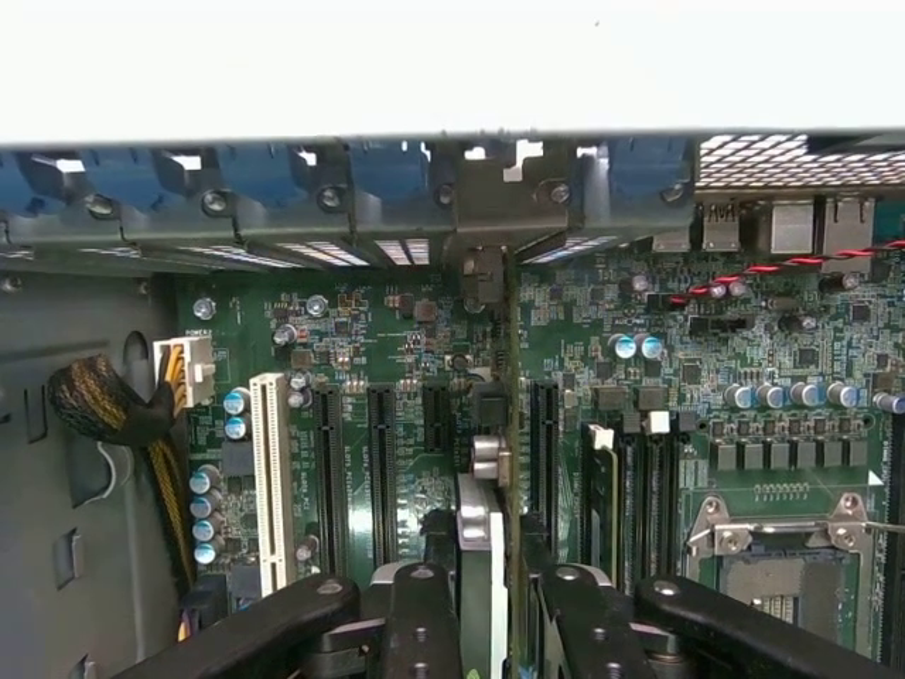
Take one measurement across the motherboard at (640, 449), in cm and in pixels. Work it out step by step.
Actual span ≈ 27.5 cm
Endpoints: (190, 442), (891, 454)
Span in pixels = √((891 − 190)² + (454 − 442)²) = 701 px
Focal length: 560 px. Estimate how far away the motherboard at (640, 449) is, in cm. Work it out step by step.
Depth = focal length × actual span / span in pixels = 560 × 27.5 / 701 = 22.0 cm
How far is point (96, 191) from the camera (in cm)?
9.5
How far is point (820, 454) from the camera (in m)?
0.213
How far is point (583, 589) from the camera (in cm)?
10.0
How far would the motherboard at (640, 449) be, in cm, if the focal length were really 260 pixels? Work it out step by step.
Depth = focal length × actual span / span in pixels = 260 × 27.5 / 701 = 10.2 cm
